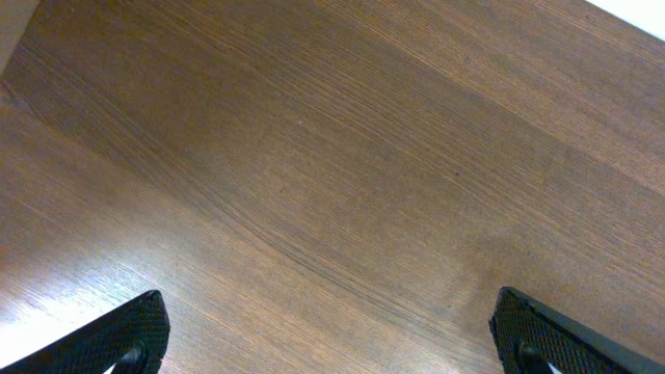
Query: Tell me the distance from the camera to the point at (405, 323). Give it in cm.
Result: 38.2
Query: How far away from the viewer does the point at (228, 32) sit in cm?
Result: 39.3
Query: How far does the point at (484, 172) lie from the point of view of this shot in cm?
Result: 38.1
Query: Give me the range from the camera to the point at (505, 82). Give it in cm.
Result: 38.1
